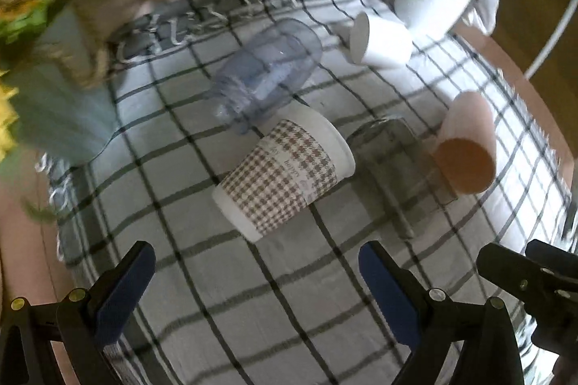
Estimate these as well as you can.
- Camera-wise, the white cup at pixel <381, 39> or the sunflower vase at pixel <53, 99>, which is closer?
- The sunflower vase is nearer the lens.
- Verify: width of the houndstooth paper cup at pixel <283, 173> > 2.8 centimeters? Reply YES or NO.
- YES.
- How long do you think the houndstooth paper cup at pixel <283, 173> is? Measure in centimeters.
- I'd guess 9.6 centimeters.
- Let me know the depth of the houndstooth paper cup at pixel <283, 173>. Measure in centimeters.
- 16.3 centimeters.
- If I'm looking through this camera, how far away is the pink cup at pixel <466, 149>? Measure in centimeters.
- I'd say 16.9 centimeters.
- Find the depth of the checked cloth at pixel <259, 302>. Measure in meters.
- Estimated at 0.182 meters.
